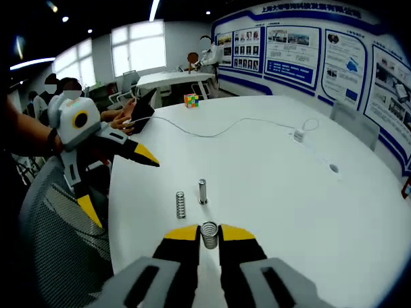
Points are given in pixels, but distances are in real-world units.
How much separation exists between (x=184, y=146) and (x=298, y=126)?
0.486 meters

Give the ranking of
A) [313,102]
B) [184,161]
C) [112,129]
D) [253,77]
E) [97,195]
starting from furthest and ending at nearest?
1. [253,77]
2. [313,102]
3. [184,161]
4. [97,195]
5. [112,129]

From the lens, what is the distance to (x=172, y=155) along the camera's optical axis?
37.0 cm

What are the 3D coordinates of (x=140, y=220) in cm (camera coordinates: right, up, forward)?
(-11.9, -12.0, 22.1)

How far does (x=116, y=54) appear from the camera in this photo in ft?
8.790

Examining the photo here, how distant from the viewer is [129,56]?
290.2cm

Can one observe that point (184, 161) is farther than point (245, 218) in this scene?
Yes

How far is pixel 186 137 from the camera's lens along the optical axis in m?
0.439

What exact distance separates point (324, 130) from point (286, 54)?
6.725 feet

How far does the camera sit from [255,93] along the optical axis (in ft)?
9.126

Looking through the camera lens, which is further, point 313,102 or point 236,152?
point 313,102

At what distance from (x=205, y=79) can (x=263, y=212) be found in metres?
2.112

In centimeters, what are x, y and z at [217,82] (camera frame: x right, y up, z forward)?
(21.0, 132.2, 240.0)

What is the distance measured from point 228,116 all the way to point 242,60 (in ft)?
9.950

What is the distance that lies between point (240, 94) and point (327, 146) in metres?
3.309

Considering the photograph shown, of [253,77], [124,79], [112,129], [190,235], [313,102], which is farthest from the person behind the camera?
[253,77]

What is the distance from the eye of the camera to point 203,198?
0.242 meters

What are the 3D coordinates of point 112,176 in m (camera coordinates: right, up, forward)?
(-0.236, -0.056, 0.306)

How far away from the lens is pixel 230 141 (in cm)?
41.6

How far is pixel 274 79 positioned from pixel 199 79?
139.2cm

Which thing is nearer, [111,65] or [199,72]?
[199,72]

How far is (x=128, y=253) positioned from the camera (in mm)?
167

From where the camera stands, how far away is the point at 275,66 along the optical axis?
1972 millimetres
